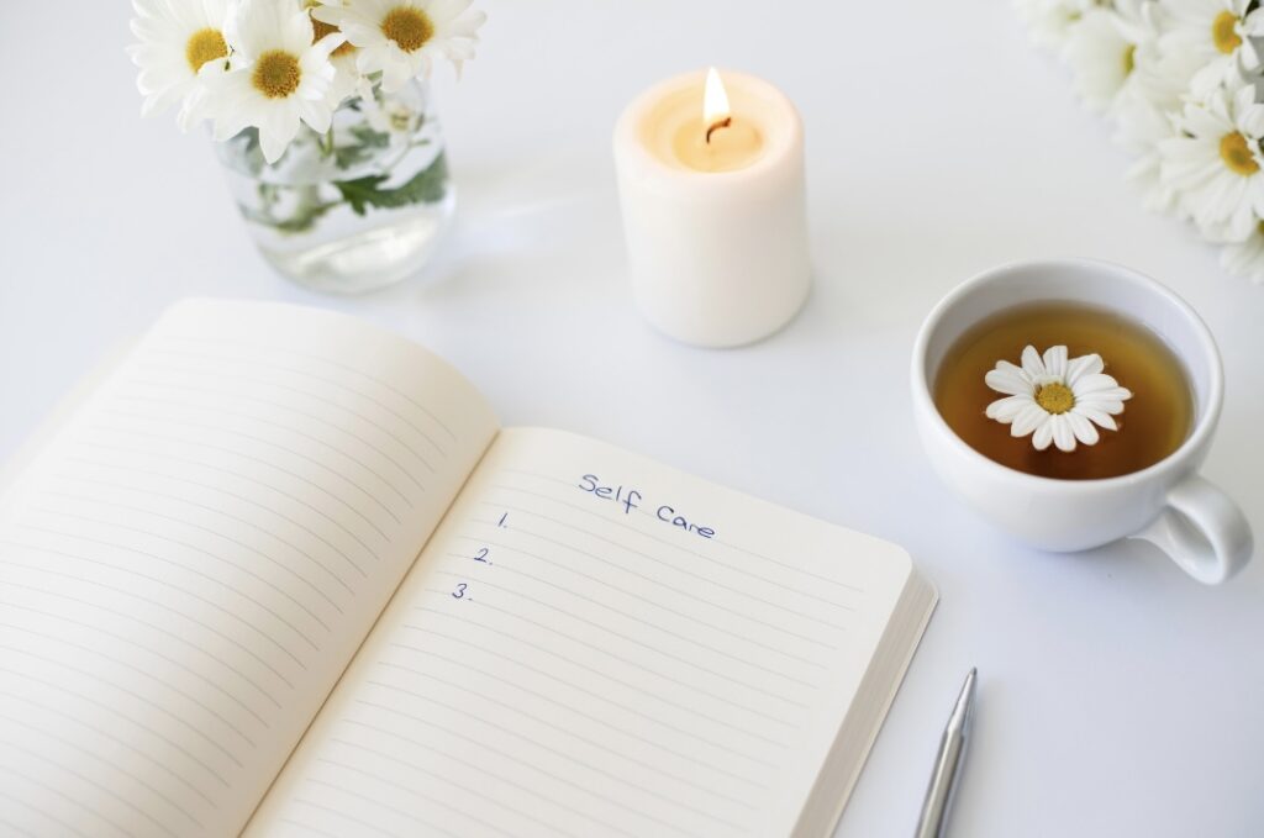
Tell me if the glass vase near (348, 193) is wider than 6.9 in. Write 1 for yes and 0 for no.
Answer: 0
How far should the jaws open to grab the white teacup near (1090, 502), in inches?
Answer: Roughly 3.5 in
Does the white daisy near (1056, 399) measure less than 0.8 in from side to side? Write 1 for yes and 0 for no.
Answer: 0
Please work out how wide the white pillar candle near (714, 206) is. In inches, please.
Answer: Roughly 2.4 in
Need to know the nearer one: the glass vase near (348, 193) or the white teacup near (1090, 502).
Answer: The white teacup
longest dimension the white pillar candle near (714, 206)
In inches, please.
Answer: Roughly 3.7 in
